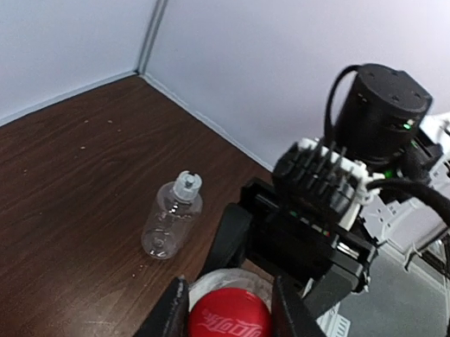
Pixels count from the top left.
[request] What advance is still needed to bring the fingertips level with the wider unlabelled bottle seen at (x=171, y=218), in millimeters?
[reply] The approach depth from the fingertips to the wider unlabelled bottle seen at (x=171, y=218) is about 244 millimeters.
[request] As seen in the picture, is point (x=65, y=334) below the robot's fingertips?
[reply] Yes.
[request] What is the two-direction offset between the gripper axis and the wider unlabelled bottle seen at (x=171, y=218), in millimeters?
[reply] To center the wider unlabelled bottle seen at (x=171, y=218) on the tool axis, the gripper moves 81 millimeters left and 171 millimeters down.
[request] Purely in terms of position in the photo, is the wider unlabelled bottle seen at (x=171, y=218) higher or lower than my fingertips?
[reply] The wider unlabelled bottle seen at (x=171, y=218) is higher in the photo.
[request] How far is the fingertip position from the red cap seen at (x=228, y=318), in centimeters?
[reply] The distance separating the red cap seen at (x=228, y=318) from the fingertips is 1.3 centimeters.
